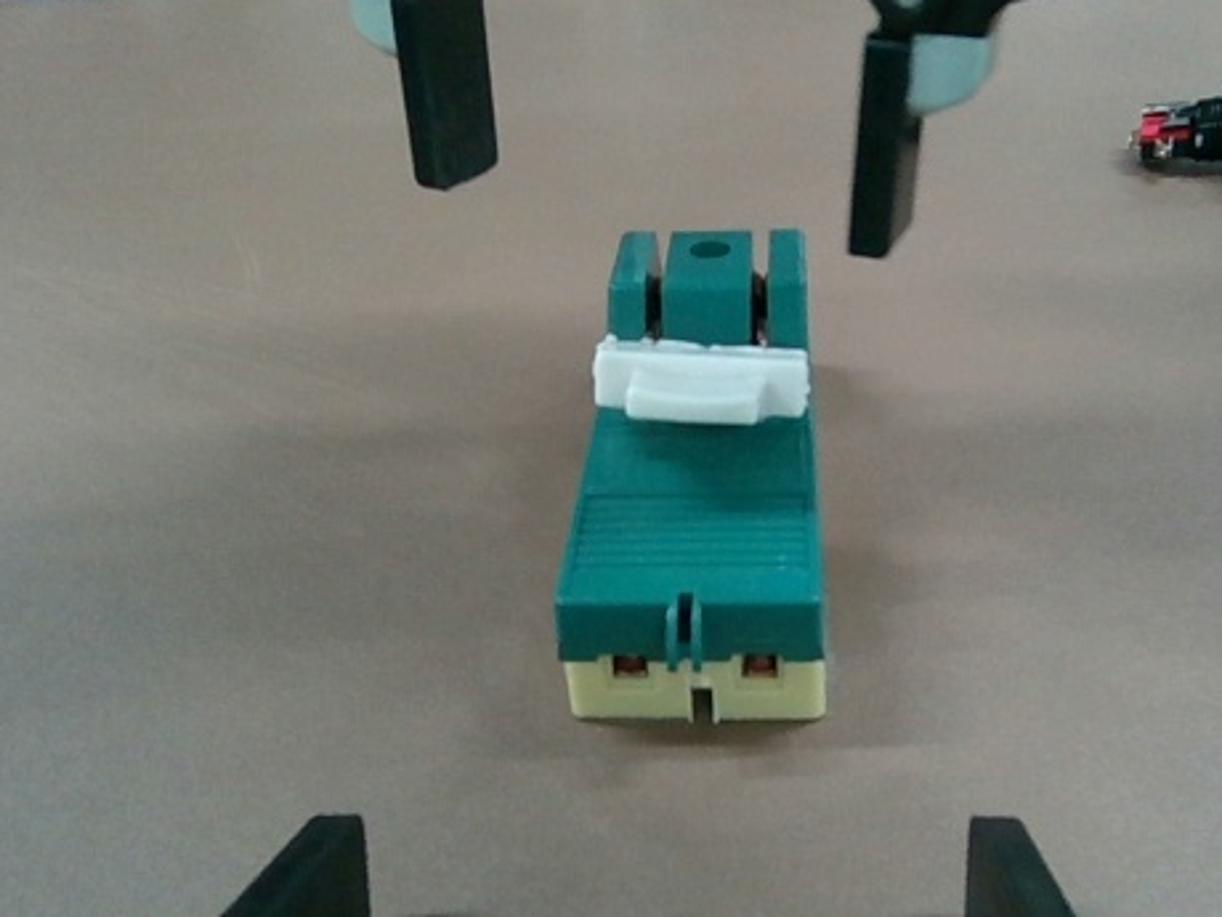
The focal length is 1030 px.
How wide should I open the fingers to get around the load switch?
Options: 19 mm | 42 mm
42 mm
